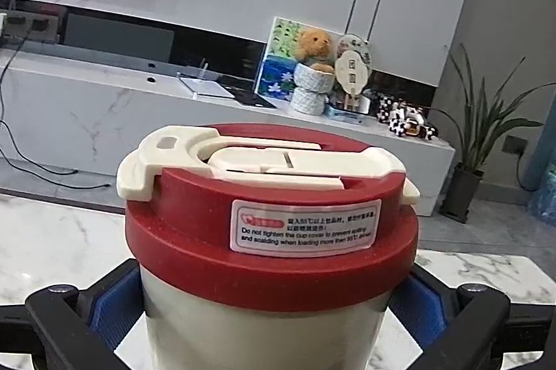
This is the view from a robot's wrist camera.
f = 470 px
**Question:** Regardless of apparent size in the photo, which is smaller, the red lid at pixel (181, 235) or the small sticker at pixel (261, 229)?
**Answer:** The small sticker

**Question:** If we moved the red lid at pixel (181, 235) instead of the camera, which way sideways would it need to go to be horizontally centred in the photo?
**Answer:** Right

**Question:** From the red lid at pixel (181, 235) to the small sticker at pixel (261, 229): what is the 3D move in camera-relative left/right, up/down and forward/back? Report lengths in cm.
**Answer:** Right: 1.8 centimeters, then up: 0.3 centimeters, then back: 0.6 centimeters

